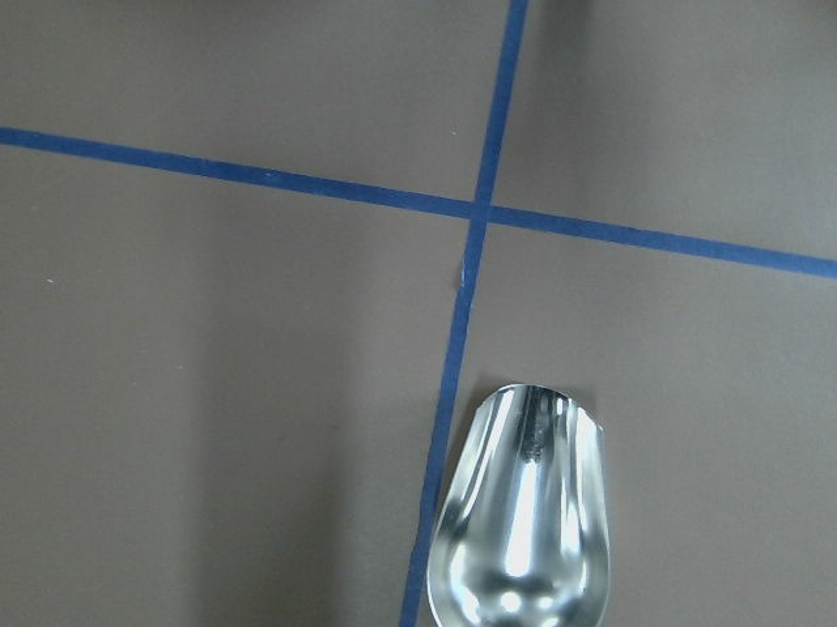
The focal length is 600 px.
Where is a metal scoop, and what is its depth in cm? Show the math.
Pixel: (518, 549)
Opposite edges: (444, 505), (604, 505)
Apparent size = 604 - 444 = 160 px
Actual size ≈ 8.9 cm
Distance from the camera = focal length * actual size / apparent size = 600 * 8.9 / 160 = 33.4 cm
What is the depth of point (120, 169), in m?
0.347
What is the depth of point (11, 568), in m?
0.368
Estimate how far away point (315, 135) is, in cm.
34.3
